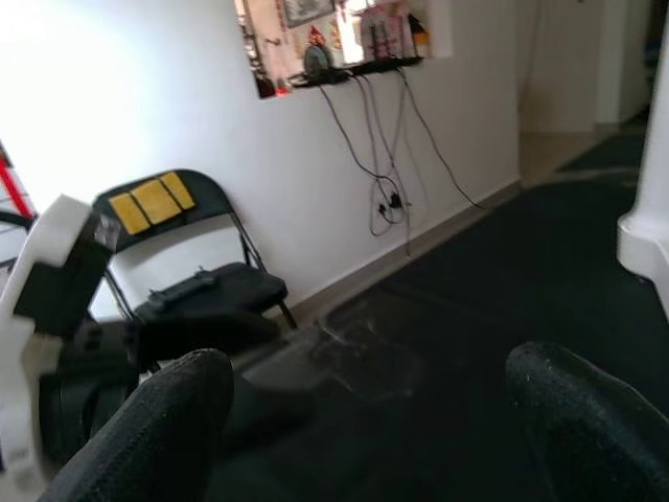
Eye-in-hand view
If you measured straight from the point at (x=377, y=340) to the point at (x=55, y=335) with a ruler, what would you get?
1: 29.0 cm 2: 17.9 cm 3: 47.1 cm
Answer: 1: 29.0 cm
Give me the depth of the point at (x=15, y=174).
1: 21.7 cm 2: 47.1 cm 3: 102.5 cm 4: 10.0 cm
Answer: 3: 102.5 cm
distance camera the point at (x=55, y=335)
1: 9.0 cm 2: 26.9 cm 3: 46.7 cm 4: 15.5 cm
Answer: 4: 15.5 cm
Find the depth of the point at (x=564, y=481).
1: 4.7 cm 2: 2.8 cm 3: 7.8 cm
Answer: 3: 7.8 cm
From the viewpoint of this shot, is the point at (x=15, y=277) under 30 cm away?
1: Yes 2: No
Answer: 1: Yes
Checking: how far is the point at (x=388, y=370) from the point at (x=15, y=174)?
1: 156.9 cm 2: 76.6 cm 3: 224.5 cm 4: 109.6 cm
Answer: 4: 109.6 cm
